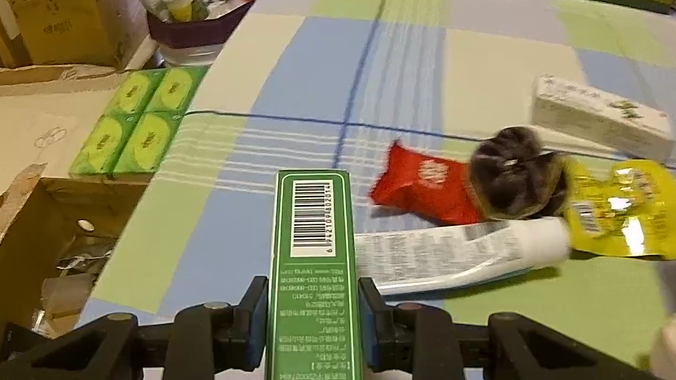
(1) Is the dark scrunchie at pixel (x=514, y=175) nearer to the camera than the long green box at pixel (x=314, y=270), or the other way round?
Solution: The long green box, by the look of it.
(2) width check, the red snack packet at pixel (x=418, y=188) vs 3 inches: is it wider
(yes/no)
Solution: No.
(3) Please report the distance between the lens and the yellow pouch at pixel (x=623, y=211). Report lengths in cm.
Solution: The depth is 23.8 centimetres.
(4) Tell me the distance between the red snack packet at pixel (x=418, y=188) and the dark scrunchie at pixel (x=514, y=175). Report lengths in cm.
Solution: Around 5.8 centimetres.
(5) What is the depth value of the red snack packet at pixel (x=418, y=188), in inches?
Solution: I'd estimate 9.9 inches.
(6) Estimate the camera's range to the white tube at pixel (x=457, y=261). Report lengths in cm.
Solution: The depth is 22.1 centimetres.
